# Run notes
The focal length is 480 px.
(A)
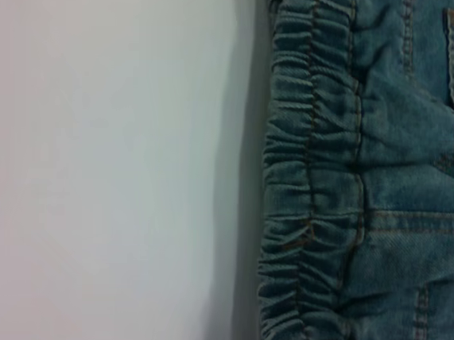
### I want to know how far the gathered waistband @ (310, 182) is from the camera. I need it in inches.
8.2 inches

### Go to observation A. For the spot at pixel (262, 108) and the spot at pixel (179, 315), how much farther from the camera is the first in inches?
1.2 inches

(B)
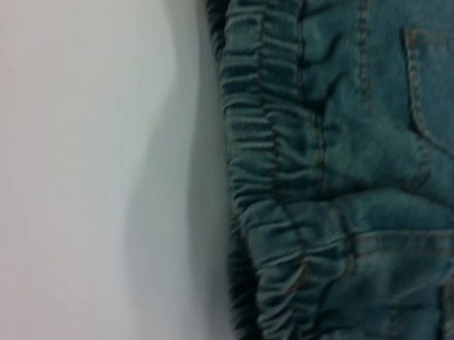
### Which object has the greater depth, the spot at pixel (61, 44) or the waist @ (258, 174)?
the waist @ (258, 174)

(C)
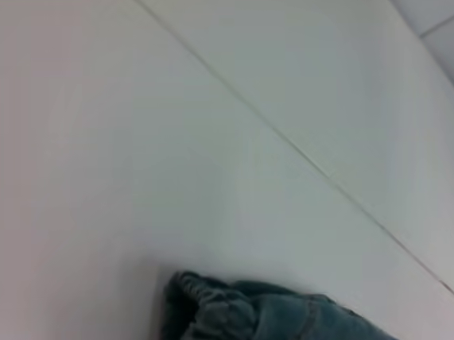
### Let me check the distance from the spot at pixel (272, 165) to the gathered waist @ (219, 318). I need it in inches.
6.2 inches

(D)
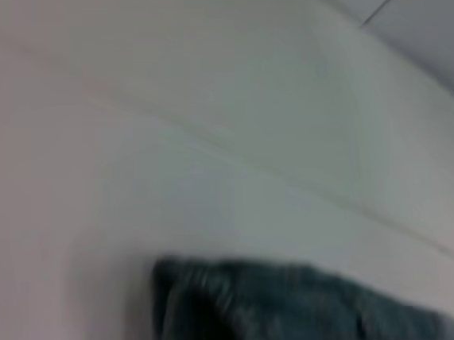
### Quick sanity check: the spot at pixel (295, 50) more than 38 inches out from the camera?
no

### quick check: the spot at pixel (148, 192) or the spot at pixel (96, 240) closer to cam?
the spot at pixel (96, 240)

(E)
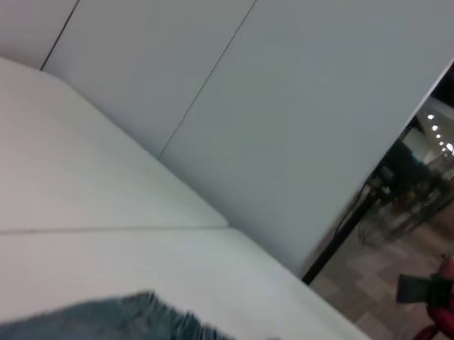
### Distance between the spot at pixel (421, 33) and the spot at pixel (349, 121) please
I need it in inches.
7.4 inches

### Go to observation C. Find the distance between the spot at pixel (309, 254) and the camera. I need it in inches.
14.1 inches

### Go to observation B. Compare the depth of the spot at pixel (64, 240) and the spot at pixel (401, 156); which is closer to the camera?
the spot at pixel (64, 240)

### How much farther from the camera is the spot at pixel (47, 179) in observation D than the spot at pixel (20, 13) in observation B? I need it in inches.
3.6 inches

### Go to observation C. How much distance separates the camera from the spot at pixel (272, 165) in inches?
14.4 inches

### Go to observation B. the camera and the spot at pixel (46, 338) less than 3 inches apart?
no

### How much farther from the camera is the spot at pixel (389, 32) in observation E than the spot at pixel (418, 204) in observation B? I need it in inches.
23.7 inches

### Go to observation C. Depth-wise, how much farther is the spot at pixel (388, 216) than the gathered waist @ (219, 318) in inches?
10.4 inches

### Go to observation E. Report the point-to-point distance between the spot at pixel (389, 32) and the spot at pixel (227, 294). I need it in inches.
21.3 inches

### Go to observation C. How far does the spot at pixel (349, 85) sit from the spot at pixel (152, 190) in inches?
14.0 inches

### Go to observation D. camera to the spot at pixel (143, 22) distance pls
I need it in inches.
16.5 inches

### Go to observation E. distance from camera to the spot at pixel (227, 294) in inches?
24.7 inches

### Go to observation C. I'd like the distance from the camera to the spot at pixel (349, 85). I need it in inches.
21.7 inches

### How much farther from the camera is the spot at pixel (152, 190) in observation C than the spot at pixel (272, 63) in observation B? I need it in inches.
1.9 inches

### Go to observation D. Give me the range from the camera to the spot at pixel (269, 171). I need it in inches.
16.2 inches

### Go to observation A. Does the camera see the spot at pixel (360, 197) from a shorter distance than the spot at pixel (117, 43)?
no

